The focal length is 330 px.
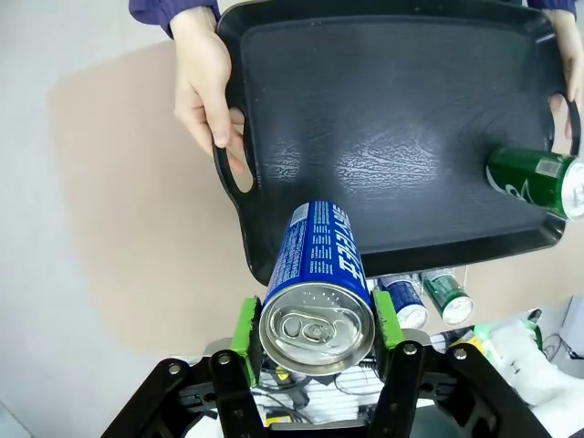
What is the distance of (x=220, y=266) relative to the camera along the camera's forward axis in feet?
1.866

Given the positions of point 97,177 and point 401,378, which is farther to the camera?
point 97,177

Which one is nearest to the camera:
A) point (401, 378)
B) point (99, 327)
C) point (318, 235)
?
point (401, 378)

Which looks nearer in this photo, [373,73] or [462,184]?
[373,73]

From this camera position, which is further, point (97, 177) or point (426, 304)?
point (426, 304)

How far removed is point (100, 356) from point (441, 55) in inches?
71.34

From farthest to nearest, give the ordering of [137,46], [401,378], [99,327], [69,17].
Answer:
[99,327] > [69,17] > [137,46] > [401,378]

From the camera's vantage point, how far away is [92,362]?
1.438 metres

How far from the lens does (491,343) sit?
74.5 cm

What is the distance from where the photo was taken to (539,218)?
35.1 cm

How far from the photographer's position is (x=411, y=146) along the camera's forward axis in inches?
13.12

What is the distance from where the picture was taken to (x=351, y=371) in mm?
813

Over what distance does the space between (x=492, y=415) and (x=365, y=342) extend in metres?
0.066

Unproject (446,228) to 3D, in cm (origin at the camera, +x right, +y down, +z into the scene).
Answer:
(18.3, 0.6, 36.0)

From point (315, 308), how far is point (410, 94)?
279mm

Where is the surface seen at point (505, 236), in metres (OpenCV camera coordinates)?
(0.270, 0.017, 0.355)

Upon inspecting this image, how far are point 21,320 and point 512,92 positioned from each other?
2.175m

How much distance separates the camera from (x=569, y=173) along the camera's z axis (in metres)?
0.203

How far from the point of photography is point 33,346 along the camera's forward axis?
4.668ft

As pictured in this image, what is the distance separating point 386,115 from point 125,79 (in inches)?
16.70

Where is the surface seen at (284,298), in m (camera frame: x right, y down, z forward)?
(-0.003, 0.030, 0.130)

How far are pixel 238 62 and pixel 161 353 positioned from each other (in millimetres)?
601

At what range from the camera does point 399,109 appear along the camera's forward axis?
0.322 metres
